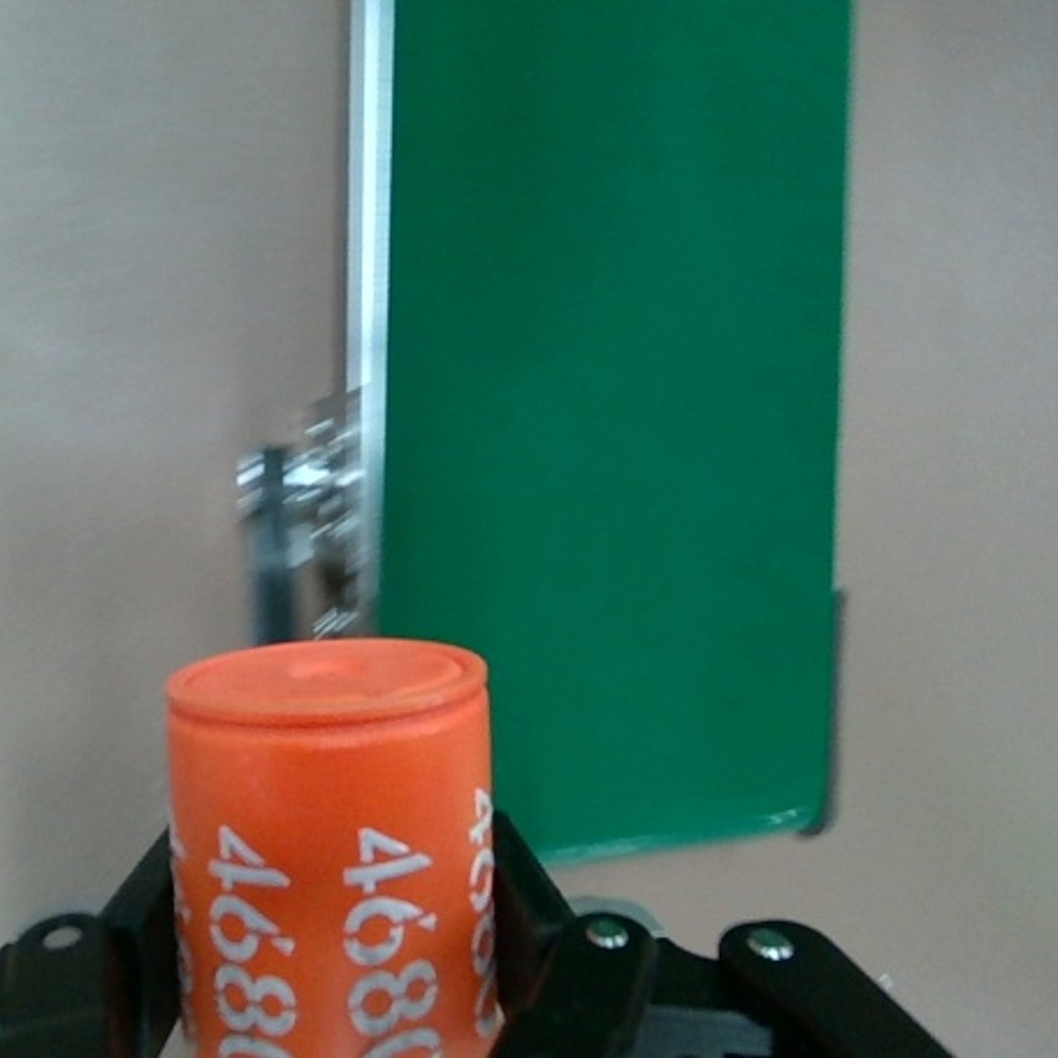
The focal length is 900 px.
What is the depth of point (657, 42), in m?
0.250
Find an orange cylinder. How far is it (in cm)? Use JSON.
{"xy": [332, 861], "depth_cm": 11.1}
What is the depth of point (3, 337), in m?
0.266
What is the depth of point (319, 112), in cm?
29.4
